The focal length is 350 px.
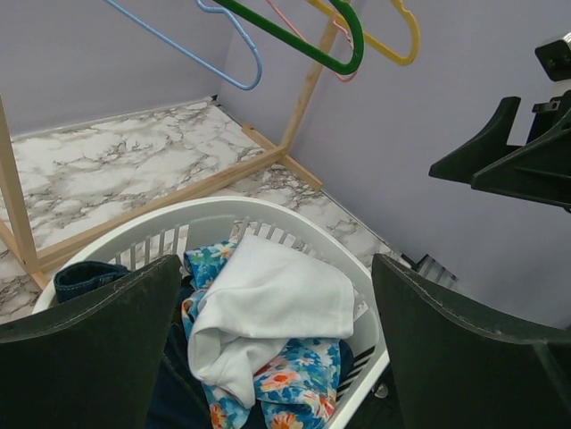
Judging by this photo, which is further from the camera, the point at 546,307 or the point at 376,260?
the point at 546,307

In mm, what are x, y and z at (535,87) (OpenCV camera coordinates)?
(426, -226, 594)

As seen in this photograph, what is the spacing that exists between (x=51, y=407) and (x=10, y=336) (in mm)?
17

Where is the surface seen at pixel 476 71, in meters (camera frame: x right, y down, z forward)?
(0.349, -0.271, 0.638)

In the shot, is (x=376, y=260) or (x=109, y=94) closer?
(x=376, y=260)

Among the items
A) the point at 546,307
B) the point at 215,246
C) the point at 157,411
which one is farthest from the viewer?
the point at 546,307

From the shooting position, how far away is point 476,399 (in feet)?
0.217

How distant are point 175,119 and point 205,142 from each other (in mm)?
107

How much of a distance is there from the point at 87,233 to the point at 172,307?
456 millimetres

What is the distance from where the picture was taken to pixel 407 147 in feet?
2.539

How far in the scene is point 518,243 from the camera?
71.0 centimetres

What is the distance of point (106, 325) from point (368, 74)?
30.93 inches

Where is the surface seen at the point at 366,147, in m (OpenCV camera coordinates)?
(0.187, -0.169, 0.834)

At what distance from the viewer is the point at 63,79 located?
670 millimetres

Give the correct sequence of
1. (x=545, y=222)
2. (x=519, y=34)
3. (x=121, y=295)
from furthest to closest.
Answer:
(x=545, y=222) → (x=519, y=34) → (x=121, y=295)

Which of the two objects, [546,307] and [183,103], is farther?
[183,103]

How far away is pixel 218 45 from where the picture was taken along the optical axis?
0.919m

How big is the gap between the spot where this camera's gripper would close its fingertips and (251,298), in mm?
243

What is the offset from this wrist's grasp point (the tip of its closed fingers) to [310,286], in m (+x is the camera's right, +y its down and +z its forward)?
(0.034, 0.063, 0.275)

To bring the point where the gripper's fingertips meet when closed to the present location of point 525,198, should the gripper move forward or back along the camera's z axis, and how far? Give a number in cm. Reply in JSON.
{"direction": "forward", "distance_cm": 14.5}

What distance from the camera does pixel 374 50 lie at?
2.409 ft

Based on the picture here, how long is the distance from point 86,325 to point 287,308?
1.084ft

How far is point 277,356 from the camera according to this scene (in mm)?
418

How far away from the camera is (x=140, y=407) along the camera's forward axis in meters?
0.110

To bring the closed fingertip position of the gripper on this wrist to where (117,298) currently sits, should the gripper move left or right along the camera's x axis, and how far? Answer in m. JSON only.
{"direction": "left", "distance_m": 0.041}

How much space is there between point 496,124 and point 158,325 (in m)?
0.395

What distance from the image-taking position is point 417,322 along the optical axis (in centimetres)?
9.7
